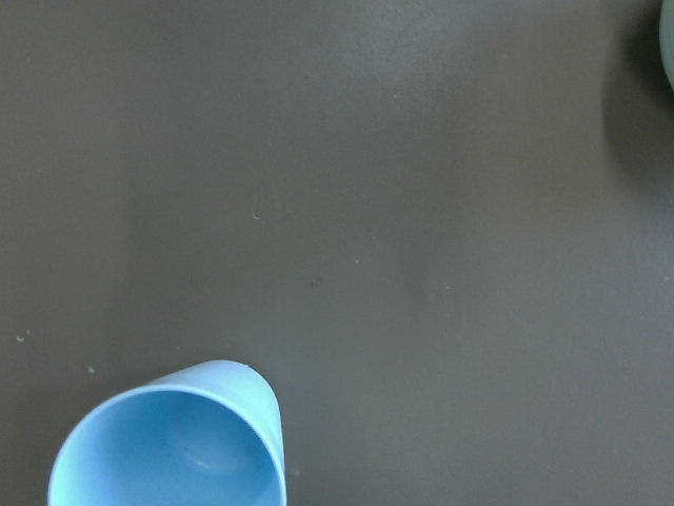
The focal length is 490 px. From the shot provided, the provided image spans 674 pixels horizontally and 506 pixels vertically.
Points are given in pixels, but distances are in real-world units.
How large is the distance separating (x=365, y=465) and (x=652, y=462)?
0.145m

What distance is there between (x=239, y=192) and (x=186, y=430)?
12.0cm

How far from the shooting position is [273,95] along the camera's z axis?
0.242 meters

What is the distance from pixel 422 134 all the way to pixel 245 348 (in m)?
0.138

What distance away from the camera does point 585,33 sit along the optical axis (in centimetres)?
24.5

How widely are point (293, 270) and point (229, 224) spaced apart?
0.039m

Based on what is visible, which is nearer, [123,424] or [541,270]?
[123,424]

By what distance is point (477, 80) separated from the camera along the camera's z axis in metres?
0.244

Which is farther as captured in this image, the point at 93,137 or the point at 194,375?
the point at 93,137

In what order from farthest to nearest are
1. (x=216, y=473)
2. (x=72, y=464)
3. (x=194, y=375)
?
(x=216, y=473) → (x=194, y=375) → (x=72, y=464)

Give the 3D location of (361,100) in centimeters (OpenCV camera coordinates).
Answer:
(1.2, -7.5, 24.3)

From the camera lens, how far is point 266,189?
24.2 cm

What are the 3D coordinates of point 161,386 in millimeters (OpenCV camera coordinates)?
(-57, 44, 158)

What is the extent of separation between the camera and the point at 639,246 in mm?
245

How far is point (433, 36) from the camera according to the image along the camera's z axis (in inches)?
9.60

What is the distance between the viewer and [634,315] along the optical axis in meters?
0.245

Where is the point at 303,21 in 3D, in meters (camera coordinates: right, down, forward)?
(-0.017, -0.115, 0.243)

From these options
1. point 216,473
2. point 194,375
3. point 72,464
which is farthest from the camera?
point 216,473

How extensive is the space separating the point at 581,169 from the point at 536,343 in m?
0.090

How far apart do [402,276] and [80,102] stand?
181 millimetres

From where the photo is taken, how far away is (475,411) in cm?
24.3

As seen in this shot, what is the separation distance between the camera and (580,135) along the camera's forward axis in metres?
0.245

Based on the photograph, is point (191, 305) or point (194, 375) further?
point (191, 305)
